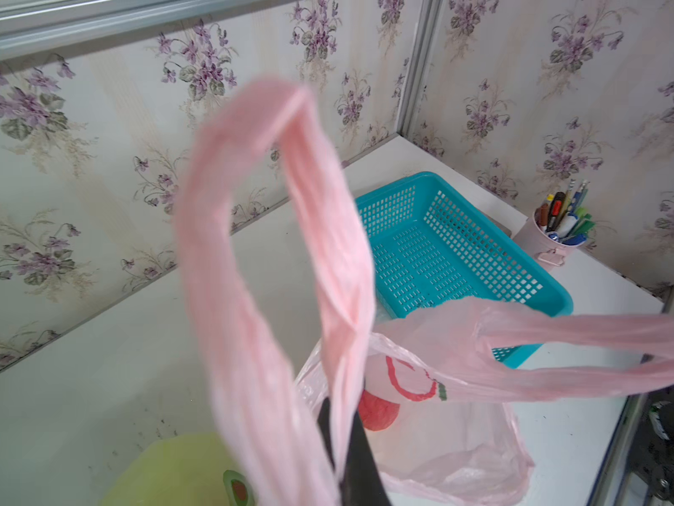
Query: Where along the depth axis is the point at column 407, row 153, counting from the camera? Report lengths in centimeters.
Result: 81.4
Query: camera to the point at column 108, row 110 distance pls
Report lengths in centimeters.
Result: 37.6
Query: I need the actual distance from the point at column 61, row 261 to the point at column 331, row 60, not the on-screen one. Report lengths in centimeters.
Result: 58.4
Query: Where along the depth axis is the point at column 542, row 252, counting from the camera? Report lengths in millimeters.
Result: 520
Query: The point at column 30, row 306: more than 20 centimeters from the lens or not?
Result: Yes
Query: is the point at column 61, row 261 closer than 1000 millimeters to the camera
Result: Yes
